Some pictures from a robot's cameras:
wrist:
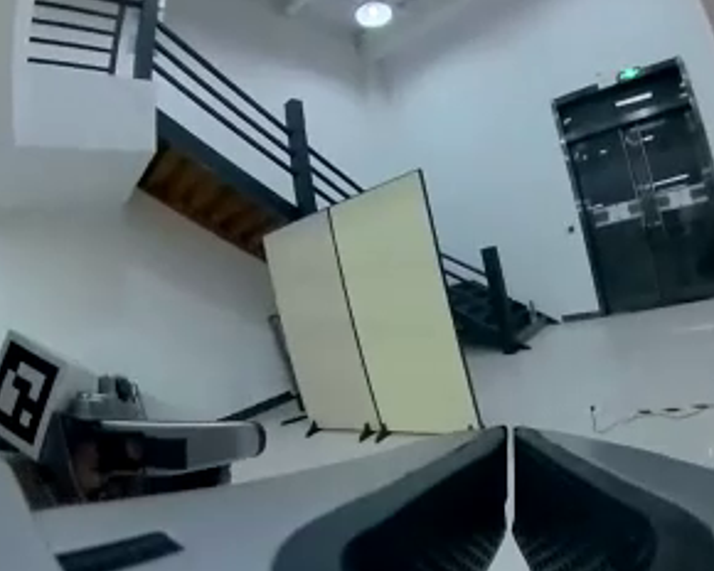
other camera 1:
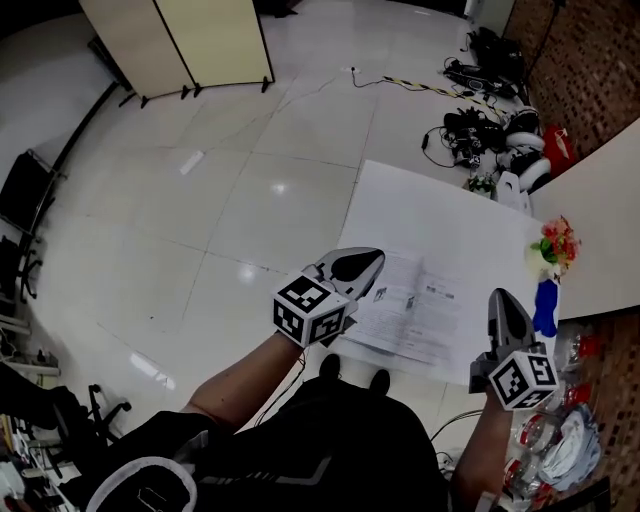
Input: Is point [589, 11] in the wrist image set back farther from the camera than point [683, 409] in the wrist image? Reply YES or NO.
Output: YES
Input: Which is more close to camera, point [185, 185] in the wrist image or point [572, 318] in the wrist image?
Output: point [185, 185] in the wrist image
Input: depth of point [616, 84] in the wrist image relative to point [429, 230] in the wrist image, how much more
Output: 1.30 metres
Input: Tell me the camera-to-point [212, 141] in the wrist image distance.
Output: 4.56 metres
